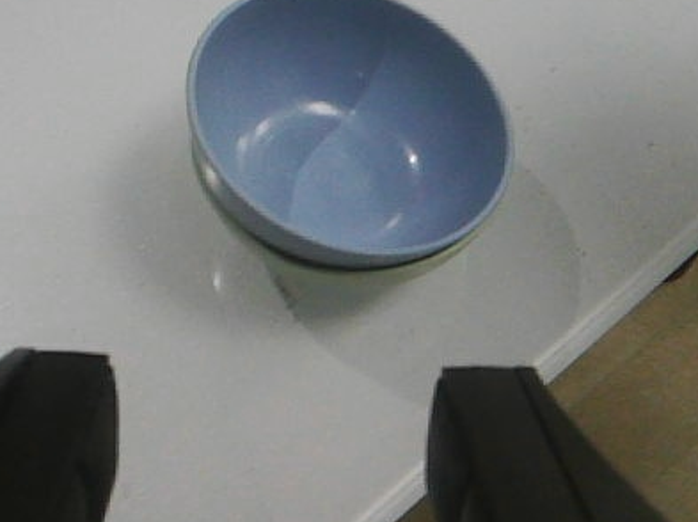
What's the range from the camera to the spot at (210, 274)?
~38.7 cm
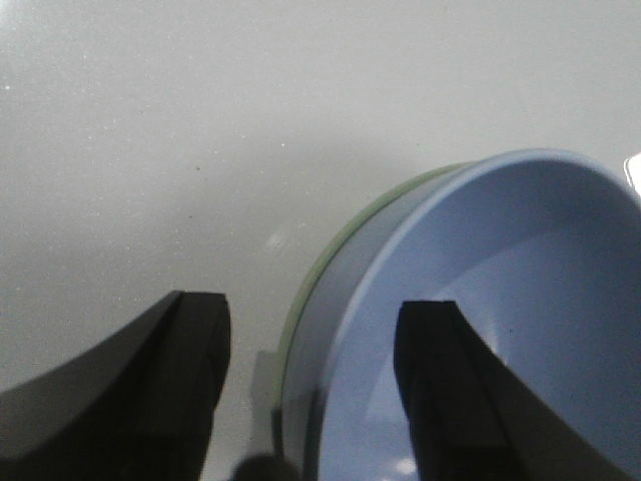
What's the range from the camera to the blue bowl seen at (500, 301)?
~18.0 cm
